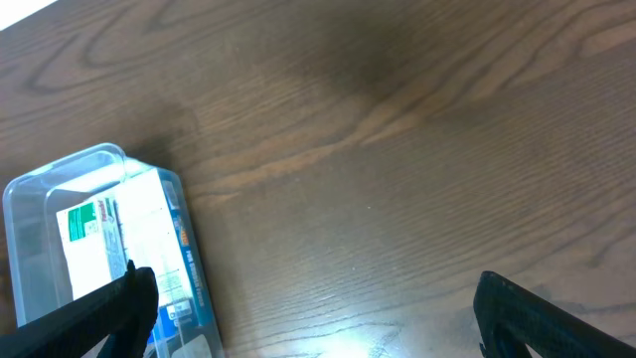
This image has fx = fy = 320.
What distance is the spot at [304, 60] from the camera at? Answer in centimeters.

Around 35.8 centimeters.

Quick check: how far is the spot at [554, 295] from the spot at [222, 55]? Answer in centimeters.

Around 42.0 centimeters.

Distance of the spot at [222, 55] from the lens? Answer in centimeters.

Around 37.8 centimeters.

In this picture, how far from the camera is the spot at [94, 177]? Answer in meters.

Around 0.324 meters.

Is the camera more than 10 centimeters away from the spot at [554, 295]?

Yes.

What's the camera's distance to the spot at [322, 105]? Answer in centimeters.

Around 34.8 centimeters.

